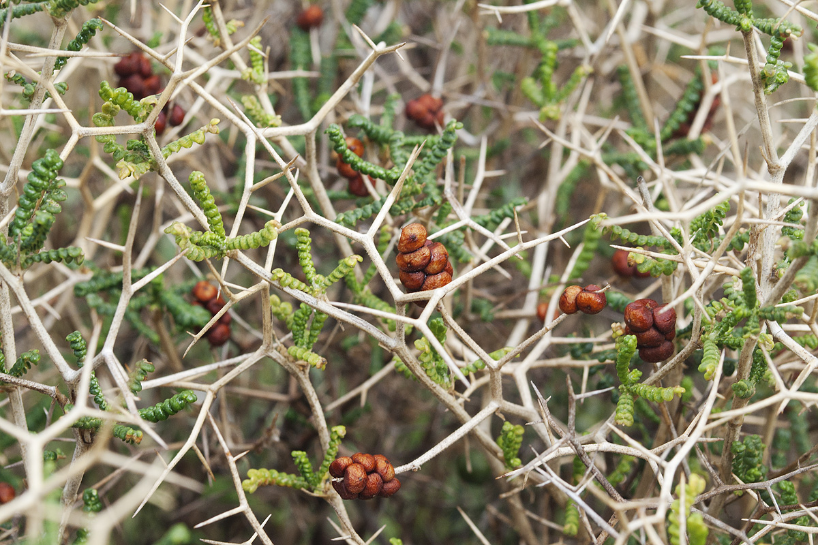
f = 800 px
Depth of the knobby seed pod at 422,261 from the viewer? 5.3 in
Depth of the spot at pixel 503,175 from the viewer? 9.5 in
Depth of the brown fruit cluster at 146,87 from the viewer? 6.7 in
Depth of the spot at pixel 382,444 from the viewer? 9.1 in
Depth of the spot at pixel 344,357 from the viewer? 8.5 in
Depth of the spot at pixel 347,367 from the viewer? 8.8 in
